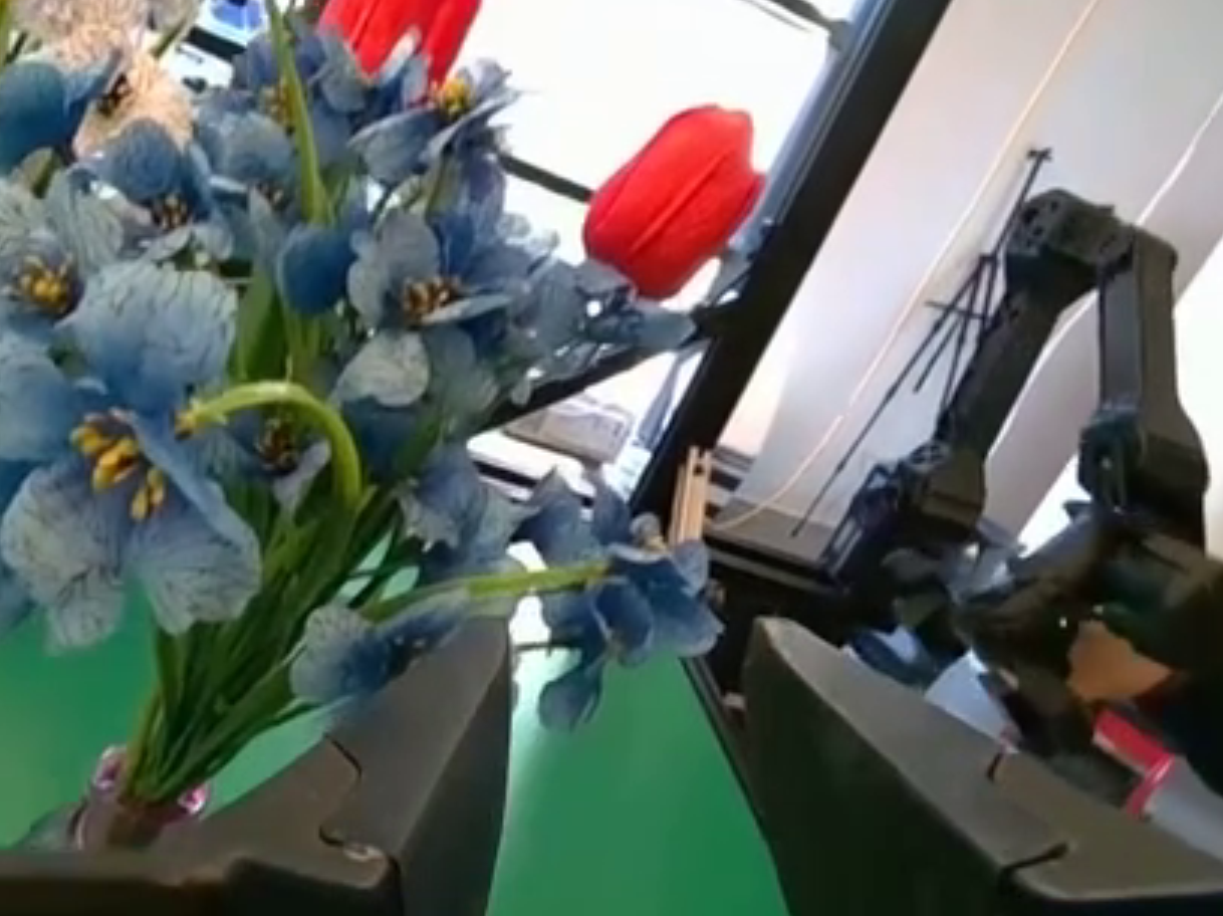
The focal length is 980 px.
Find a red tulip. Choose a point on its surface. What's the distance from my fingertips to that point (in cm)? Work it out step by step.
Where the fingertips would meet: at (611, 656), depth: about 11.0 cm
Red tulip: at (676, 200), depth: about 20.8 cm
Ahead = object depth - fingertip depth = 20.8 - 11.0 = 9.8 cm
Right of the fingertips: about 2.3 cm
Down from the fingertips: about -8.0 cm
Distance = sqrt(ahead^2 + right^2 + down^2) = sqrt(9.8^2 + 2.3^2 + (-8.0)^2) = 12.9 cm
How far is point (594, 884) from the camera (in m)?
0.478
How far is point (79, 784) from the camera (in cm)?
40.1
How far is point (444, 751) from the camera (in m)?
0.075
